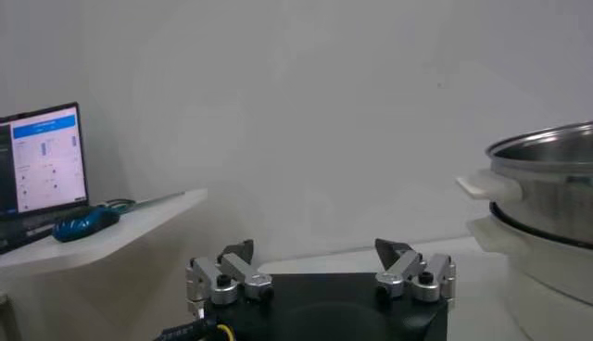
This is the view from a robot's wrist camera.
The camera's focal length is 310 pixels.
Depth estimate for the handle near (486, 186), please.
0.32 meters
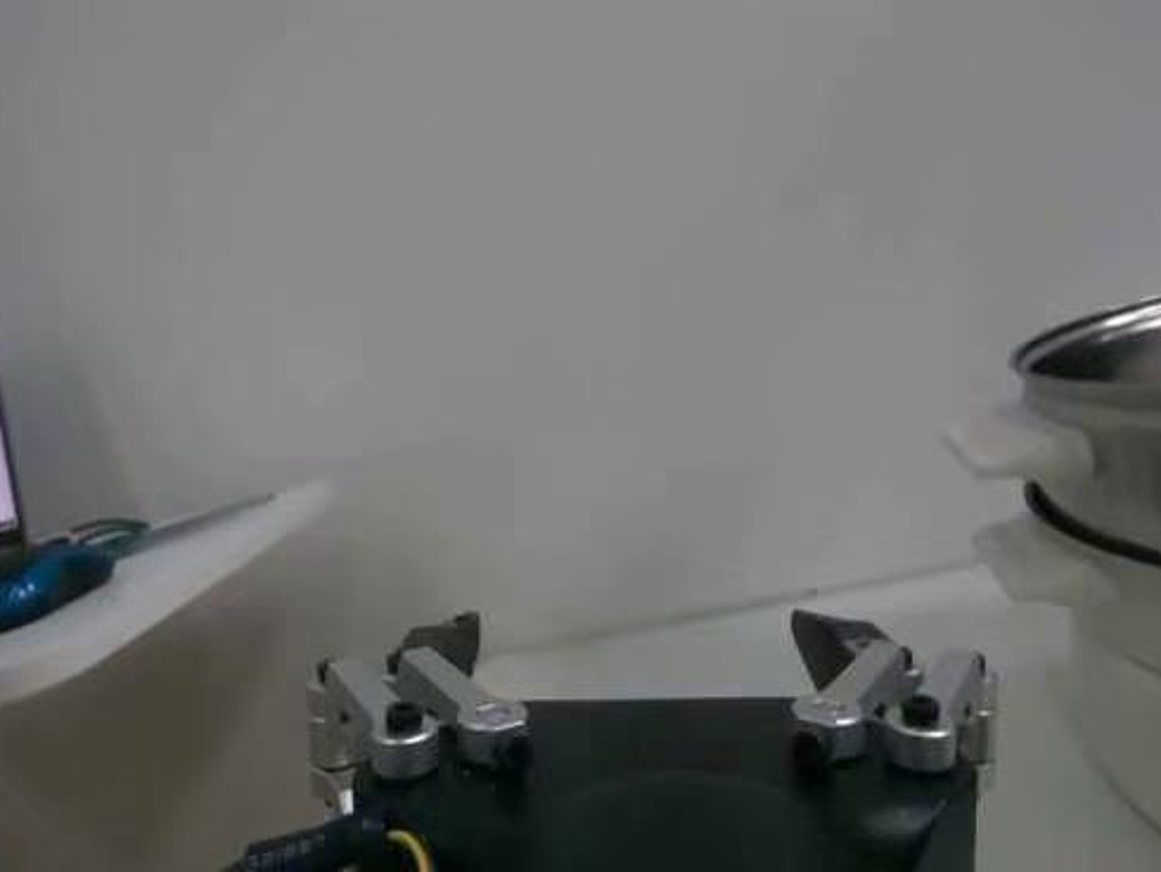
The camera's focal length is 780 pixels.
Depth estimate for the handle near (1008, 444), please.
0.35 meters
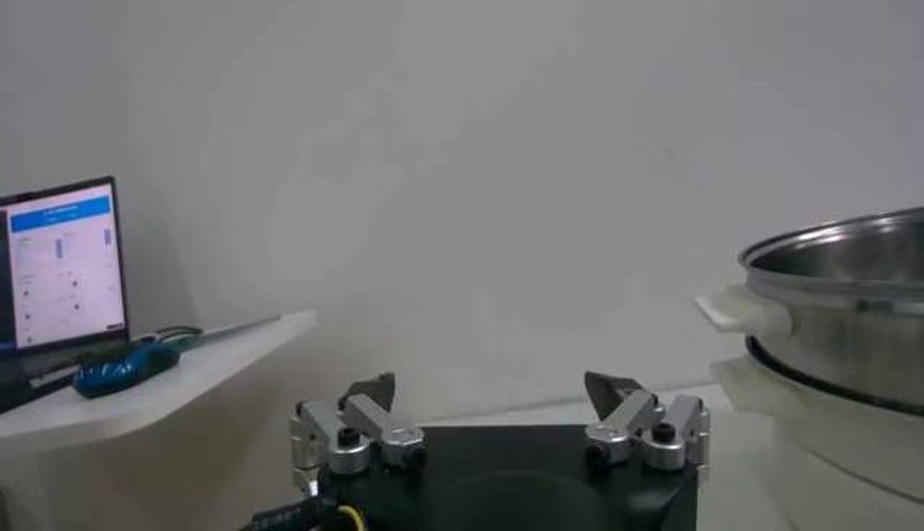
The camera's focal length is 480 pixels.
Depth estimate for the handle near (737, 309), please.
0.34 meters
